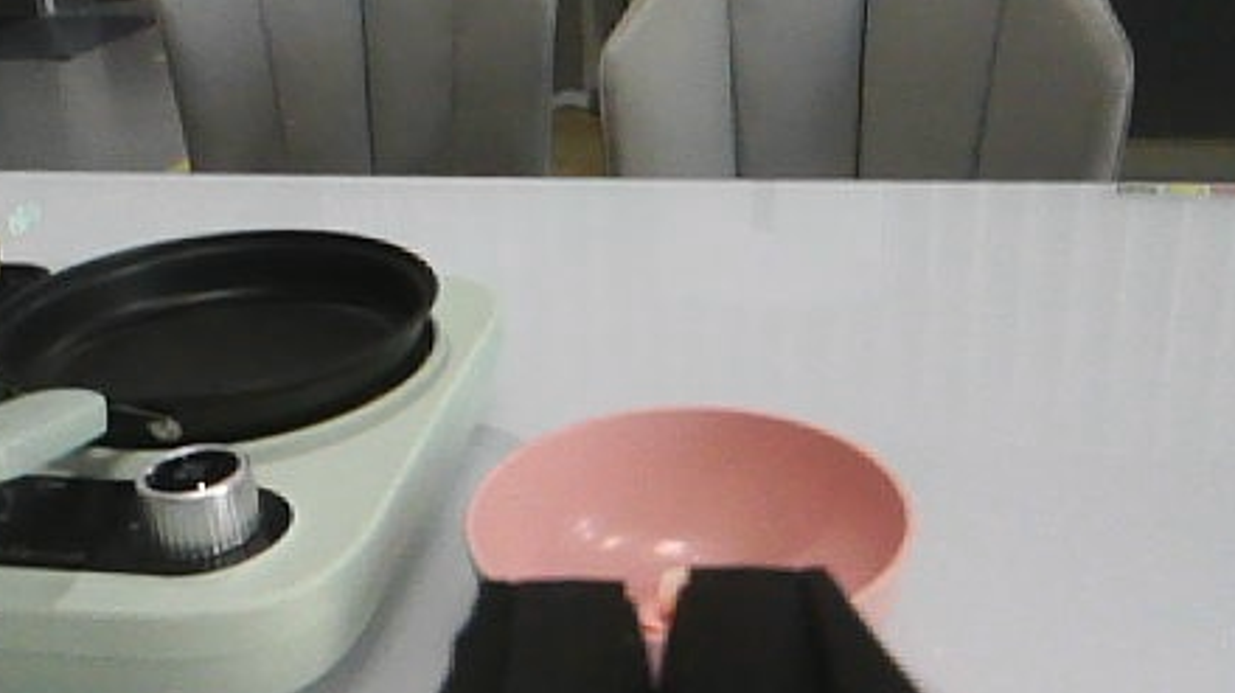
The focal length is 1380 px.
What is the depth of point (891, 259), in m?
0.773
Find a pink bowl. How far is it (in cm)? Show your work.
Position in the image: (652, 495)
Endpoints: (472, 551), (903, 496)
Size in the image = √((903 − 472)² + (551 − 496)²) = 434 px
True size ≈ 13.1 cm
Distance from the camera = focal length × true size ÷ size in the image = 1380 × 13.1 ÷ 434 = 41.7 cm
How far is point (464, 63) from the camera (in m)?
1.770
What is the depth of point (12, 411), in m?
0.394
